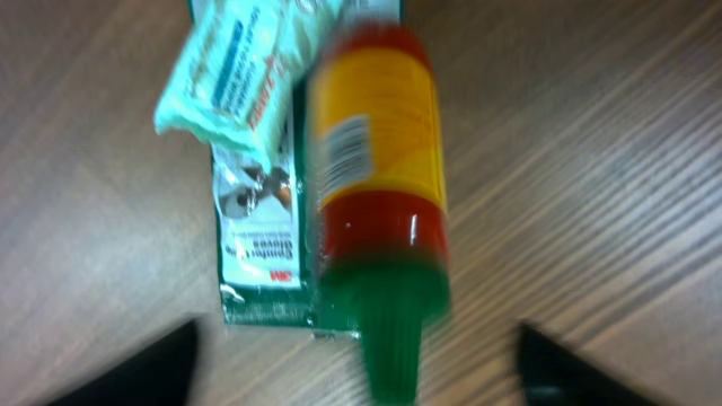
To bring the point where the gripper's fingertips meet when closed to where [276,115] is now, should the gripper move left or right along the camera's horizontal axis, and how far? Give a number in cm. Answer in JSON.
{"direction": "left", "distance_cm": 4.8}

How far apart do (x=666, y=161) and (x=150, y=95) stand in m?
0.347

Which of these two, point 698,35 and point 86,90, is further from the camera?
point 86,90

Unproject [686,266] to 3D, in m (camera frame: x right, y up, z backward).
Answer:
(0.225, -0.044, -0.247)

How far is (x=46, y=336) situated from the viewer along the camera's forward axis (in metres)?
0.316

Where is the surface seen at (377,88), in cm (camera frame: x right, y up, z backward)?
(0.9, 5.0, -16.0)

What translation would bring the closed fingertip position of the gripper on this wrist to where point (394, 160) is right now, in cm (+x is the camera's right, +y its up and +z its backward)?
(1.5, 5.2, -5.3)

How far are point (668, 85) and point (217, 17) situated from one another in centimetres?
27.2

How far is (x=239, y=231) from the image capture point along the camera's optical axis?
250 millimetres

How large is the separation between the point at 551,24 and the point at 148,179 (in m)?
0.292

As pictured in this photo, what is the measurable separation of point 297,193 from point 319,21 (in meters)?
0.103

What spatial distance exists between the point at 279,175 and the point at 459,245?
0.134 m

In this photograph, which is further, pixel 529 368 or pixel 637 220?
pixel 637 220

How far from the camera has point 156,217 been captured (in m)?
0.277

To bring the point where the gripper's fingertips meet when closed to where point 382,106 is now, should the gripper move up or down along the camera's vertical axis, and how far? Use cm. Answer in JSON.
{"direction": "up", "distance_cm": 7.6}

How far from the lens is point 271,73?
0.211 m

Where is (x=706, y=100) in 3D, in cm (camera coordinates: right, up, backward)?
(21.3, 6.2, -22.2)

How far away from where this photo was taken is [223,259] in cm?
25.8

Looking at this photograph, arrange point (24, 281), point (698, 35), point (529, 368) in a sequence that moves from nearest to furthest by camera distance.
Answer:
point (529, 368) → point (698, 35) → point (24, 281)

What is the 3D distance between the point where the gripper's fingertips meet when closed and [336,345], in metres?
0.210

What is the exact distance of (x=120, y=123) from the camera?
0.859ft

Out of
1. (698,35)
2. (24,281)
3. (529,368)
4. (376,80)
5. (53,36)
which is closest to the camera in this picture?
(529,368)

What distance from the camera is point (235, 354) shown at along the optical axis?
301 mm

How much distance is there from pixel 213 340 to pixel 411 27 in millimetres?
279

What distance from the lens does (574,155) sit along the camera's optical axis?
236 millimetres

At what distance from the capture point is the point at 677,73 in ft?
0.720

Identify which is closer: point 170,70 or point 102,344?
point 170,70
